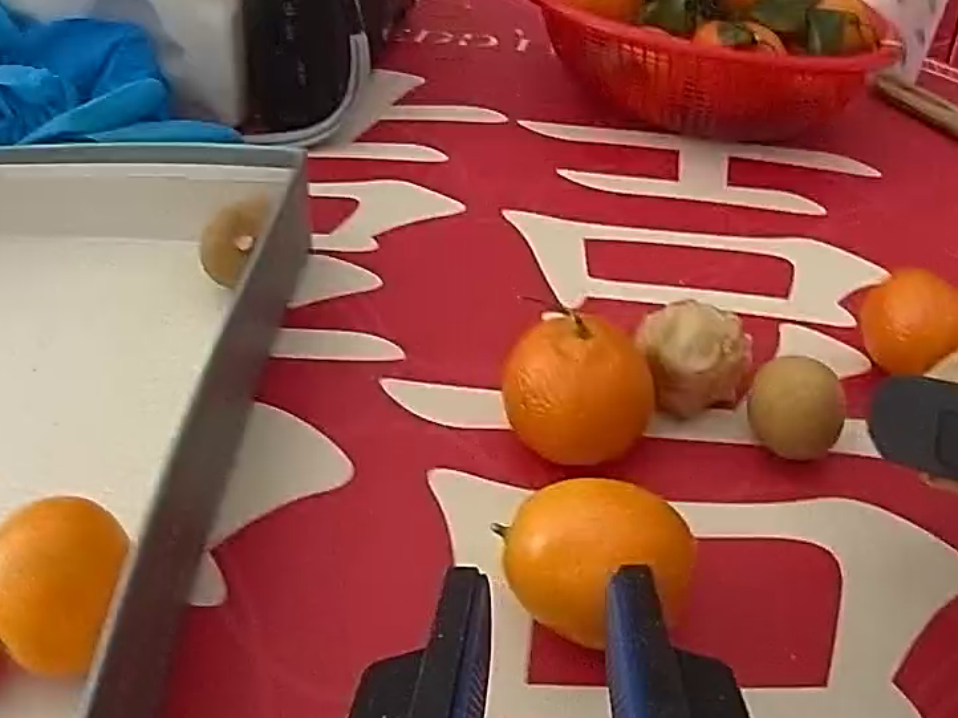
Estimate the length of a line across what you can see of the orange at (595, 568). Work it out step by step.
True span ≈ 3.2 cm
Endpoints: (581, 645), (613, 481)
Span in pixels = √((613 - 581)² + (645 - 481)²) = 167 px
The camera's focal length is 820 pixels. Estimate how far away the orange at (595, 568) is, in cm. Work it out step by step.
Distance from the camera = focal length × true span / span in pixels = 820 × 3.2 / 167 = 15.7 cm
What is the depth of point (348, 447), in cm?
19.5
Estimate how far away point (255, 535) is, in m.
0.174
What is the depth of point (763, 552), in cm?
18.1
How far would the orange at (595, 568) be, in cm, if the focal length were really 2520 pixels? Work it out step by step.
Distance from the camera = focal length × true span / span in pixels = 2520 × 3.2 / 167 = 48.3 cm
